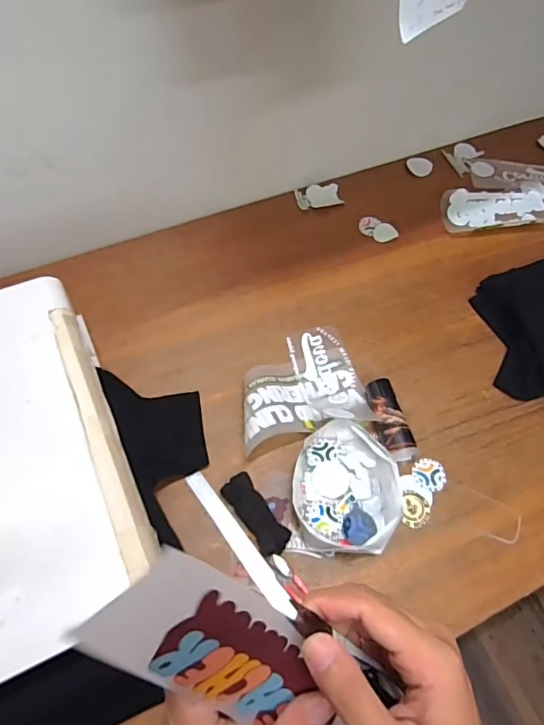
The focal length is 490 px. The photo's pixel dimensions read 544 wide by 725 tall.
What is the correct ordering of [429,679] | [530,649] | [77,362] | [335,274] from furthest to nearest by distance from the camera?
1. [530,649]
2. [335,274]
3. [77,362]
4. [429,679]

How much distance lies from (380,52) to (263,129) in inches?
11.73

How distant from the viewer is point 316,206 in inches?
43.54

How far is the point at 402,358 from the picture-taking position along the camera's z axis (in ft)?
2.989

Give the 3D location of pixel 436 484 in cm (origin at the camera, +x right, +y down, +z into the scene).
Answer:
(27.0, 20.0, 79.8)

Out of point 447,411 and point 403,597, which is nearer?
point 403,597

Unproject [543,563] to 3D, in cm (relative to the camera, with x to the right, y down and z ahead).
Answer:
(41.5, 30.7, 74.1)

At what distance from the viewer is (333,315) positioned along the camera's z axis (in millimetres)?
954

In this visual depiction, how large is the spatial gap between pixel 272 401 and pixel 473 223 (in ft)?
2.180

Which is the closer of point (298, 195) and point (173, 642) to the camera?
point (173, 642)

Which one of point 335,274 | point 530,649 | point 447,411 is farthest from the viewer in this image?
point 530,649

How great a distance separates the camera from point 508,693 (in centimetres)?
134.7

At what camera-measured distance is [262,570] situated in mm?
710

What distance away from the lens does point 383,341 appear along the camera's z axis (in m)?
0.925

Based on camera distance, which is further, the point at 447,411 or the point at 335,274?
the point at 335,274

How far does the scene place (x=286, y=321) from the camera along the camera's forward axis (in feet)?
3.059

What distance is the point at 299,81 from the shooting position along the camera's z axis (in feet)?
3.333

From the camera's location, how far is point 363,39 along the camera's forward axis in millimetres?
1012

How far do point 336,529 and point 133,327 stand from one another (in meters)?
0.516

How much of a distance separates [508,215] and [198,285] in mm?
726

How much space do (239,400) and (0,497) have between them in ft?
1.285

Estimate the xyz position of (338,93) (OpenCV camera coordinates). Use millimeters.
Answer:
(147, -591, 1067)

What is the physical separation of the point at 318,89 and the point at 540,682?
1.645 metres
